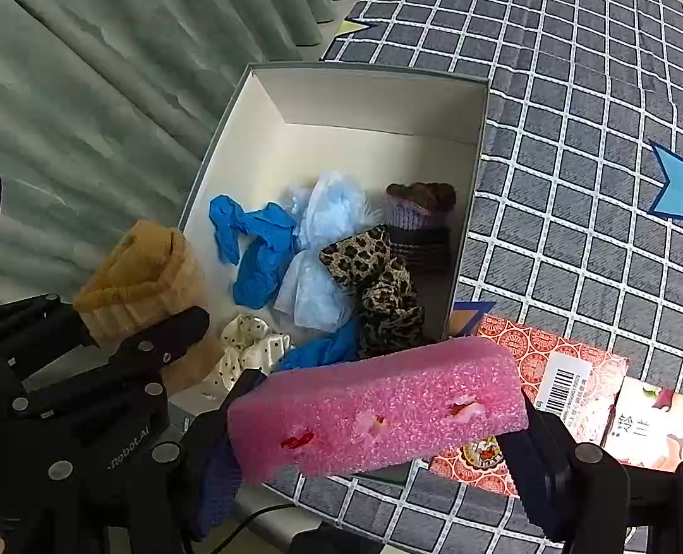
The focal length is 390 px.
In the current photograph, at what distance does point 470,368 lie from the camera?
0.273 feet

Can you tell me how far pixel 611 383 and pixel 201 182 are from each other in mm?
299

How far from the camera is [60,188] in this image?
615mm

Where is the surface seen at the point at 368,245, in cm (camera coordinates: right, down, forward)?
(1.9, -2.2, 27.5)

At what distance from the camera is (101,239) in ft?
2.507

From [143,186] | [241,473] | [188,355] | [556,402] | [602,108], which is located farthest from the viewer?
[143,186]

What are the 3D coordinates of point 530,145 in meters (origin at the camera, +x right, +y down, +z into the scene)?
(0.176, -0.125, 0.321)

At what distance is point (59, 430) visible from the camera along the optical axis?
97 mm

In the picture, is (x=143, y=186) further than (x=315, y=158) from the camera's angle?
Yes

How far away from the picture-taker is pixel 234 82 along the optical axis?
2.985 ft

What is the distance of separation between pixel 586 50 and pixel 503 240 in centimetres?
26.9

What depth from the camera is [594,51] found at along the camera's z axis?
321 mm

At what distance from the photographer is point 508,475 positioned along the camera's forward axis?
143 mm

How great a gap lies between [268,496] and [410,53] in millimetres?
903

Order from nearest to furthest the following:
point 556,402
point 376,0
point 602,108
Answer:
1. point 556,402
2. point 602,108
3. point 376,0

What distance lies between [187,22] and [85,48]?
0.279 m

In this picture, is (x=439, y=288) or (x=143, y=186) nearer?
(x=439, y=288)

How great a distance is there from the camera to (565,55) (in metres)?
0.328

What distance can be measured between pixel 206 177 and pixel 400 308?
0.181m

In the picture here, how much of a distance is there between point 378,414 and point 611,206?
1.086ft

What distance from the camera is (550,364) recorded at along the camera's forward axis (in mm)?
150

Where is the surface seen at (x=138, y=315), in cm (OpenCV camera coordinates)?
(-8.8, 1.7, 15.2)

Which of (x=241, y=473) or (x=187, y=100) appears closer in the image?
(x=241, y=473)
